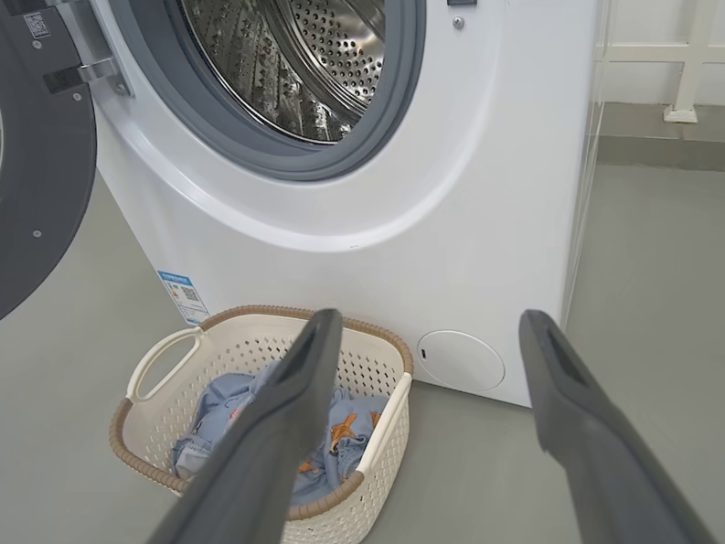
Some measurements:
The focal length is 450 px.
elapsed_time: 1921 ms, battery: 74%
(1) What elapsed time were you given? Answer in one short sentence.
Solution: The elapsed time is 1921 ms.
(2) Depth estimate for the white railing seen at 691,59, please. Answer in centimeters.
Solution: 87
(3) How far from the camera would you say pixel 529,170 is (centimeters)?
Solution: 33
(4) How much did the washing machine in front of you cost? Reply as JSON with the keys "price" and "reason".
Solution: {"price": null, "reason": "The photo can't show what the machine cost, so I can't tell."}
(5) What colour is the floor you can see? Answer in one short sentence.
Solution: The floor is grey.
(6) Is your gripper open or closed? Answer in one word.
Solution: Open
